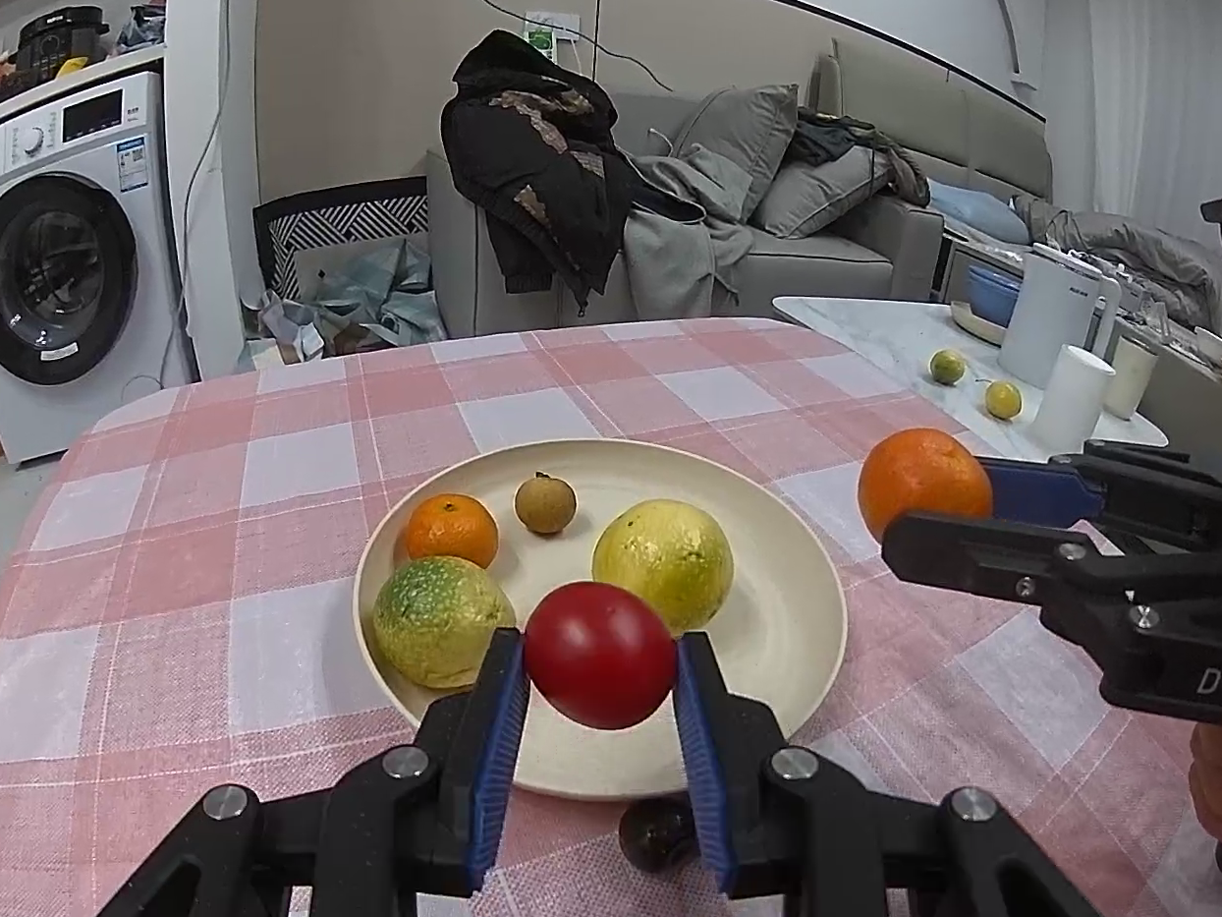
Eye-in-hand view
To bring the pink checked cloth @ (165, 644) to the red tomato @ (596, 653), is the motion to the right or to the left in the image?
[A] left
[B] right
B
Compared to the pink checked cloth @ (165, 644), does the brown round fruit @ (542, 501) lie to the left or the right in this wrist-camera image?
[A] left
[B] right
B
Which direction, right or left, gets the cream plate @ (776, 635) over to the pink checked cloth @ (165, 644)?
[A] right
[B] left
B
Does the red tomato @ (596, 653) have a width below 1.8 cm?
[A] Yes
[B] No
B
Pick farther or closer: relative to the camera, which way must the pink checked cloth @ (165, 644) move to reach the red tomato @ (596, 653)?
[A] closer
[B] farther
A
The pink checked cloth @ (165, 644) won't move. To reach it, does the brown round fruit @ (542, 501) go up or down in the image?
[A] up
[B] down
B
